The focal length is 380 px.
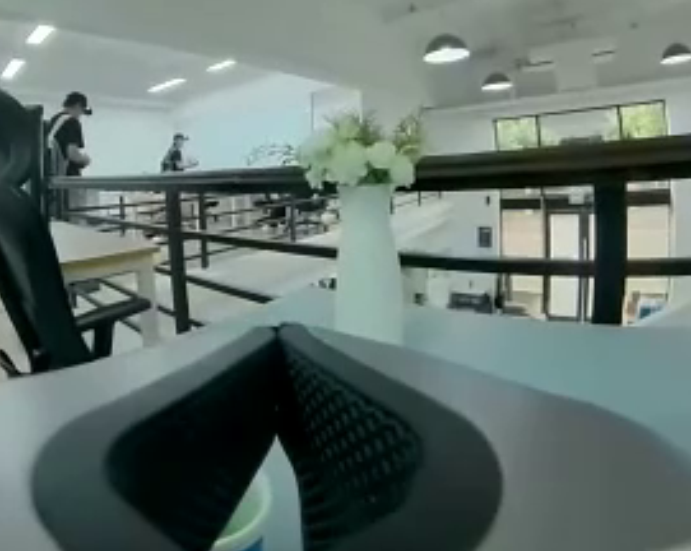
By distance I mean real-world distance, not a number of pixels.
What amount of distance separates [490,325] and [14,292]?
88.4 cm

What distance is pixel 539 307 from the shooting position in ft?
22.945

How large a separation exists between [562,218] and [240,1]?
251.23 inches

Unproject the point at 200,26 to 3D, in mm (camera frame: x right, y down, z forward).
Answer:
(-1316, -2211, 2839)

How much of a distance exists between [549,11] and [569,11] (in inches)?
12.10

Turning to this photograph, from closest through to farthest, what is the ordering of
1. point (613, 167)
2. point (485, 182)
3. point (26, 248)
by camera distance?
point (26, 248)
point (613, 167)
point (485, 182)

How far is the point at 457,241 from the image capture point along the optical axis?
7341 mm

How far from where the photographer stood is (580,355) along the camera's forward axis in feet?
1.675

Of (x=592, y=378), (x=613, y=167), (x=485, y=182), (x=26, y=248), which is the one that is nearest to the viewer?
(x=26, y=248)

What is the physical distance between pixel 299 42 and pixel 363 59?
1256 millimetres

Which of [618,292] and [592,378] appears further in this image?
[618,292]

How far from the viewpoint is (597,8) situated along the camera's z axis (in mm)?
4151

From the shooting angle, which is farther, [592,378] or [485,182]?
[485,182]

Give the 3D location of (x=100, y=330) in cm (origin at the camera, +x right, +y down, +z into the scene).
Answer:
(-63.8, 18.2, 94.8)

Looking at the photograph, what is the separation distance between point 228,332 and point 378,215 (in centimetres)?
31.7

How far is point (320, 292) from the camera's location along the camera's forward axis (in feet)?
2.776

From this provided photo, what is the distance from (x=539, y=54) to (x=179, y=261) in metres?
5.704

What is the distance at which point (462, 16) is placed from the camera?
15.125ft

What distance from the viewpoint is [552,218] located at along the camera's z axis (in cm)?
677.2

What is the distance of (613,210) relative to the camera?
2.230 ft

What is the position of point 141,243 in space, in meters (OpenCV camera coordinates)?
(-0.740, -0.084, 1.312)

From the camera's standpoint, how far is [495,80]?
521.0cm

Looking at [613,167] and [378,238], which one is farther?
[613,167]
